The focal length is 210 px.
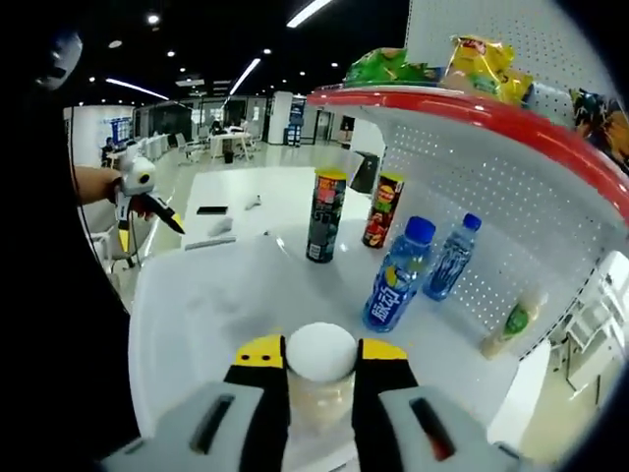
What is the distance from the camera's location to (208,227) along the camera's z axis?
2.739ft

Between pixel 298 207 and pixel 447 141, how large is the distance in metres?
0.853

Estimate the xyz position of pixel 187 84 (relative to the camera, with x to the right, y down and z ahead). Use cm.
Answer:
(-411.6, -458.9, 389.7)

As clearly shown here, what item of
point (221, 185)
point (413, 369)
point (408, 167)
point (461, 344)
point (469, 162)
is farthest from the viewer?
point (221, 185)

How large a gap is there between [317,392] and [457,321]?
1.415 ft

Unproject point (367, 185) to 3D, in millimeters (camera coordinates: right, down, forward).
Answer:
(647, -773, 3015)

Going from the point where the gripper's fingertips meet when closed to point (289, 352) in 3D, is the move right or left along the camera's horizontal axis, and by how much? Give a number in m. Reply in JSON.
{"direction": "left", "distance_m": 0.029}

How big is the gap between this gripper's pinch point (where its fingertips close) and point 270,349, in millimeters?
56

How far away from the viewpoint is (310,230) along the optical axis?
456 millimetres

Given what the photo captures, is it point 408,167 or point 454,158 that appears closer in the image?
point 454,158

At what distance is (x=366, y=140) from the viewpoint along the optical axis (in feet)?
10.118

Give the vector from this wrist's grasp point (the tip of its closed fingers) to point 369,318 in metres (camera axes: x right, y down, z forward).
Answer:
(0.066, 0.084, 0.203)

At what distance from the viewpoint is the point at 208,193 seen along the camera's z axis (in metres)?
1.171

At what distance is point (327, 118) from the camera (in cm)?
634.7

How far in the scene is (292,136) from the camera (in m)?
6.637

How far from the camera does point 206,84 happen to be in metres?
4.335

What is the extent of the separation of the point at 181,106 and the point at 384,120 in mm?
7908

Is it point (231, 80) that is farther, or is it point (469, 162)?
point (231, 80)

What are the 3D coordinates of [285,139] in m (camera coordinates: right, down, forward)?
(-1.366, -3.451, 6.680)

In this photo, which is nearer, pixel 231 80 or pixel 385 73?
pixel 385 73

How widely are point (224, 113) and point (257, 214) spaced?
6981 mm

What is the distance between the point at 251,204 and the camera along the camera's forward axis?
1.071m

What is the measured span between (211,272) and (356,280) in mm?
318

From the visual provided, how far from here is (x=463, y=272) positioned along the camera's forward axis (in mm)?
437

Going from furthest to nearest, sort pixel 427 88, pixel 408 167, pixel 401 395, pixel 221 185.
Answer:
pixel 221 185 > pixel 408 167 > pixel 427 88 > pixel 401 395

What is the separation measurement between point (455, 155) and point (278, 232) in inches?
20.27

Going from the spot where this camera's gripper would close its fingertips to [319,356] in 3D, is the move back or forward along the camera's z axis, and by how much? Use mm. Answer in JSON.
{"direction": "back", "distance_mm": 38}
